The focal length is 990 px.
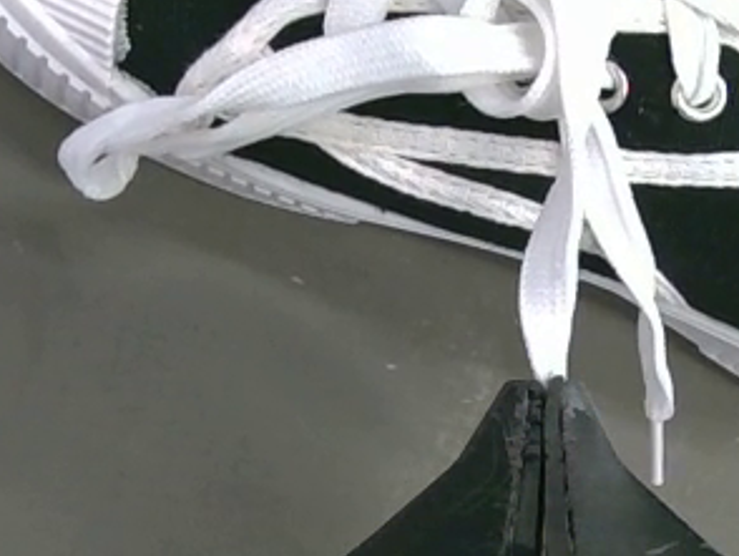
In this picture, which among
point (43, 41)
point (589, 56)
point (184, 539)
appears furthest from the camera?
point (184, 539)

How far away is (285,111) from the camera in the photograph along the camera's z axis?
0.167m

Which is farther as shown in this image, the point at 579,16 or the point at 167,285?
the point at 167,285

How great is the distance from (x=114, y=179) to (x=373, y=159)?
4.9 centimetres

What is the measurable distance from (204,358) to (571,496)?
0.128 meters

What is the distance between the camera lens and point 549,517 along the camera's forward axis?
3.70 inches

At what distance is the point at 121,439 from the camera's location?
8.26 inches

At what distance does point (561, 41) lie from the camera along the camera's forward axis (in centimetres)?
14.3

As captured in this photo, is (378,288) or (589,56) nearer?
(589,56)

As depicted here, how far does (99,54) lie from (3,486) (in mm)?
88

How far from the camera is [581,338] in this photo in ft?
0.738

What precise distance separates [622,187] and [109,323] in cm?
11.1

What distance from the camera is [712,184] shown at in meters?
0.152

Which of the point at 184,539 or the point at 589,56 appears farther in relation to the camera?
the point at 184,539

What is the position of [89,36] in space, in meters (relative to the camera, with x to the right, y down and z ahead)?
(-0.047, -0.041, 0.176)

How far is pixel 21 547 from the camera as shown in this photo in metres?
0.206

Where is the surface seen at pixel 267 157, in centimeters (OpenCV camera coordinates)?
(-1.7, -2.1, 17.8)

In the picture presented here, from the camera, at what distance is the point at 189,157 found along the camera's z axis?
186 millimetres

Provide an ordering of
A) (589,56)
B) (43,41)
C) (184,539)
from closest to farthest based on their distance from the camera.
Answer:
(589,56)
(43,41)
(184,539)

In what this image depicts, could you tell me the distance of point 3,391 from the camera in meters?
0.207

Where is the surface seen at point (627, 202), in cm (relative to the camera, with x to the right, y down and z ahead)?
(4.1, -1.2, 15.4)

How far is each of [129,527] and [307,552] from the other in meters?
0.036

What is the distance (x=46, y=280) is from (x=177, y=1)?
66 mm
